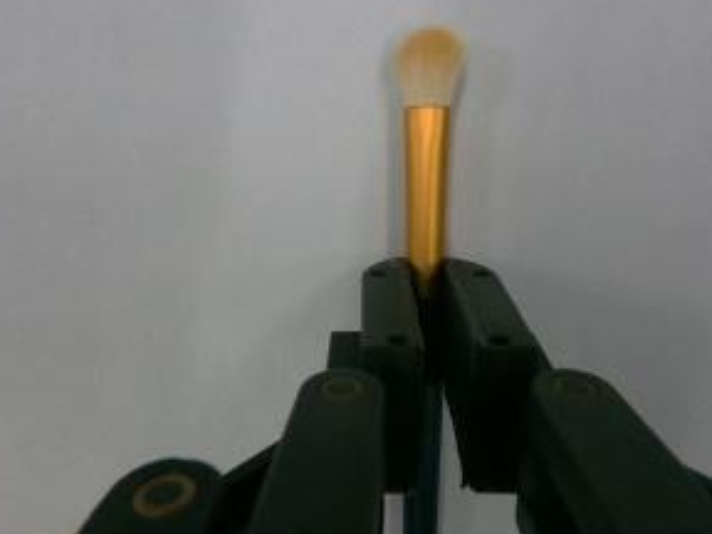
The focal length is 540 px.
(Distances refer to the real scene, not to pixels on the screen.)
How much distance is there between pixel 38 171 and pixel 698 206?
129mm

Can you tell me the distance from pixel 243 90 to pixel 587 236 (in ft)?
0.24

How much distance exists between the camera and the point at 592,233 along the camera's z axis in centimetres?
10.3

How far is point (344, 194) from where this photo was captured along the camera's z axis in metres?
0.10

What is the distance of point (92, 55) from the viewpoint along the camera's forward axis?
0.342 ft

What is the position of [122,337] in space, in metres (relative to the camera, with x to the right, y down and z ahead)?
(-0.047, 0.014, 0.111)

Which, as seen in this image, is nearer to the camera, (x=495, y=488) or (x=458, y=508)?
(x=495, y=488)

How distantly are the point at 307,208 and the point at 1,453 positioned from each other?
84 millimetres

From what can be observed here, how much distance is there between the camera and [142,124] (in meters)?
0.10

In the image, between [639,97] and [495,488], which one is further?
[639,97]

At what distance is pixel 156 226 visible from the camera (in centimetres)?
10.8

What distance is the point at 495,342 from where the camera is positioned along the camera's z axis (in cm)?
7.0

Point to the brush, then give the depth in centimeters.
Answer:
(426, 169), 9.9 centimeters

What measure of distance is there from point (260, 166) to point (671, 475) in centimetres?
8.4

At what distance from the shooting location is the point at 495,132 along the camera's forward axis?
0.333 ft

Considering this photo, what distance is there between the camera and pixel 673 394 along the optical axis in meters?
0.11

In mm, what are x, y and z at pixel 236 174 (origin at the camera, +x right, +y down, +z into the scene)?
(-23, -18, 106)

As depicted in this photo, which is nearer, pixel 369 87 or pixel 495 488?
pixel 495 488
